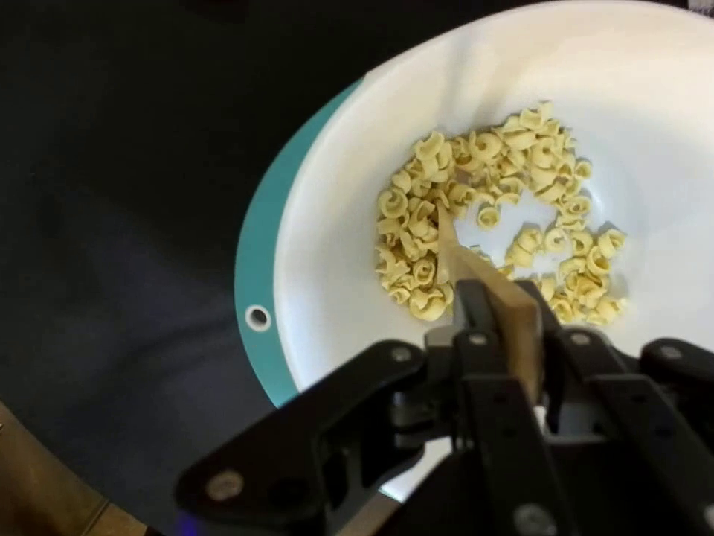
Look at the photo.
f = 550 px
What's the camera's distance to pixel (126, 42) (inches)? about 15.0 inches
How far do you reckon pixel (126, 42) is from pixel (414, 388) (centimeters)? about 35.7 centimeters
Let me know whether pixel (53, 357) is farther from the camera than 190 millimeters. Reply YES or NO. YES
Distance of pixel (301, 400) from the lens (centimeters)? about 10.6 centimeters
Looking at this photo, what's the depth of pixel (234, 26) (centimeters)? about 37.9 centimeters
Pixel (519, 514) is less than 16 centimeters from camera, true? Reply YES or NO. YES
